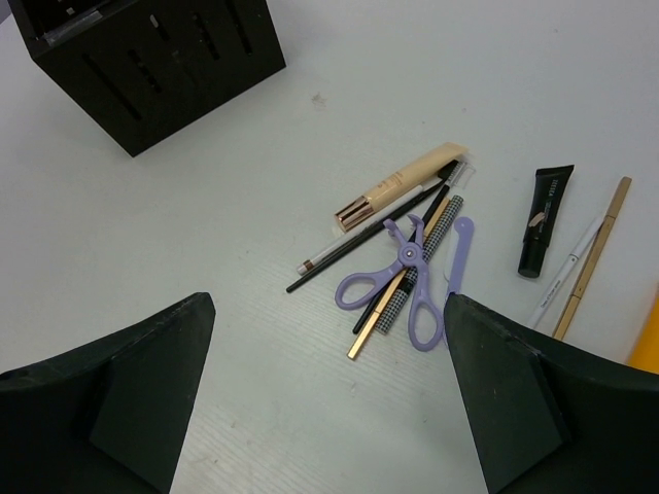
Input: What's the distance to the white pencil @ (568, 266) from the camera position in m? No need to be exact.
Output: The white pencil @ (568, 266) sits about 0.30 meters away.
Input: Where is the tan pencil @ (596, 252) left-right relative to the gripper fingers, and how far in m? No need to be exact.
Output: From here, 0.20 meters to the right.
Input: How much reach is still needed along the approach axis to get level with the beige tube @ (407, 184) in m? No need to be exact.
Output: About 0.18 meters along the axis.
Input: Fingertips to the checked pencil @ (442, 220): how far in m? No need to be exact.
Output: Something like 0.20 meters.
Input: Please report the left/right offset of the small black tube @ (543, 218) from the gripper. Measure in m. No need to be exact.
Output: 0.16 meters to the right, approximately.
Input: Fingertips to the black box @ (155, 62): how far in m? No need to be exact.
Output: approx 0.31 meters
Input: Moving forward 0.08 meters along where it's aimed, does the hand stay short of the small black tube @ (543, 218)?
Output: Yes
